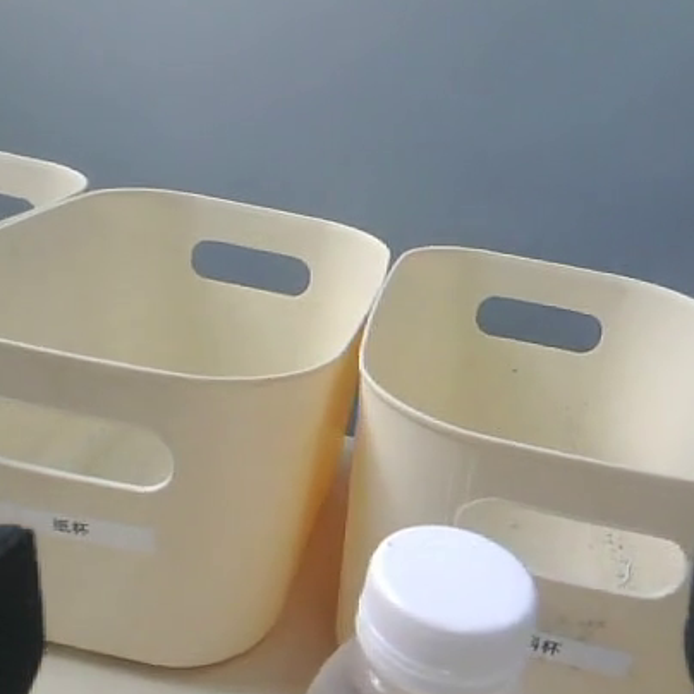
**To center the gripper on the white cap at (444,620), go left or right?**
Right.

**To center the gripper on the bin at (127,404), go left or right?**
Left.

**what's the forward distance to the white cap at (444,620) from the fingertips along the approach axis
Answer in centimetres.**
4.6 centimetres.

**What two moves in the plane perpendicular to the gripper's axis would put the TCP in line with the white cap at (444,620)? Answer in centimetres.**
Right: 1.5 centimetres / down: 4.1 centimetres.

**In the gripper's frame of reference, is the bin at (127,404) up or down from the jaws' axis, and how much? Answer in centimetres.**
Down: 4.4 centimetres.

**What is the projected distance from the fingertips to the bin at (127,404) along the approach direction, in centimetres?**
16.8 centimetres.

